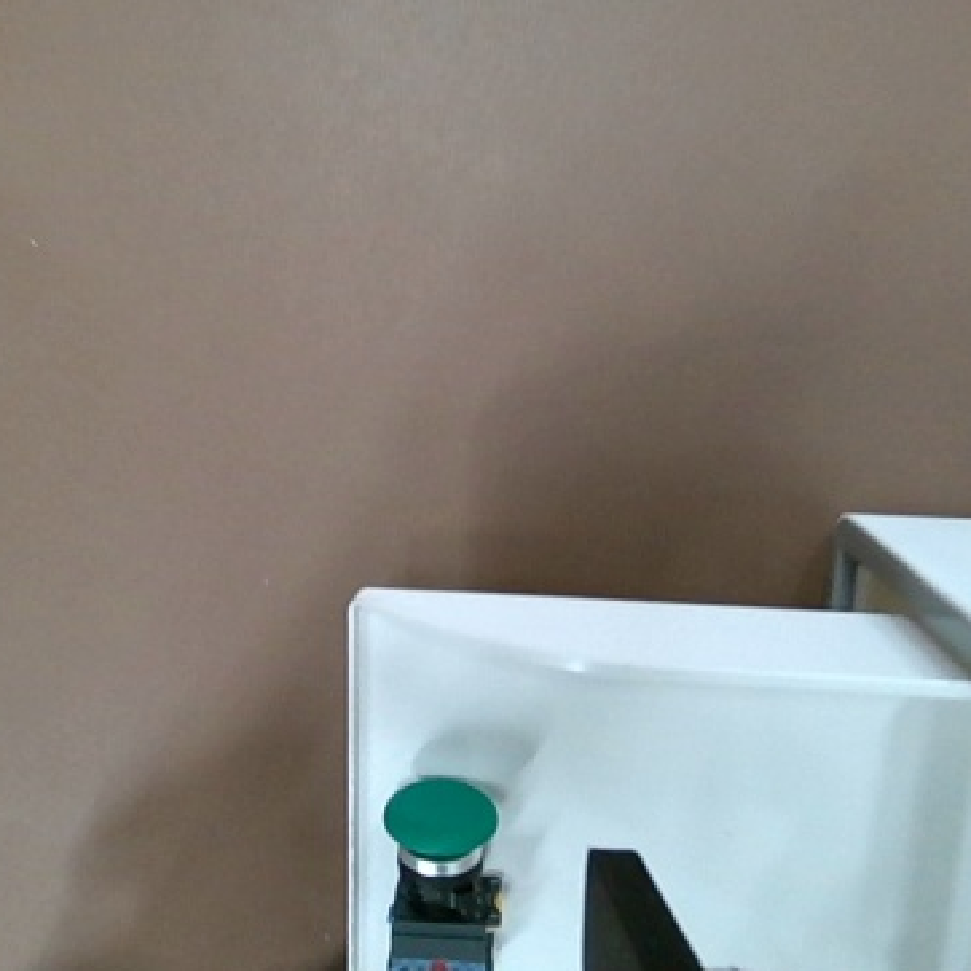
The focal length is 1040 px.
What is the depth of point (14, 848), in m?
0.492
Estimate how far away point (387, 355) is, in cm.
40.9
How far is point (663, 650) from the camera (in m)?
0.306
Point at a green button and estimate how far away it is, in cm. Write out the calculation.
Position in the image: (438, 816)
Endpoints: (384, 819), (497, 819)
Size in the image = 497 − 384 = 113 px
Actual size ≈ 3.8 cm
Distance = focal length × actual size / size in the image = 1040 × 3.8 / 113 = 35.0 cm
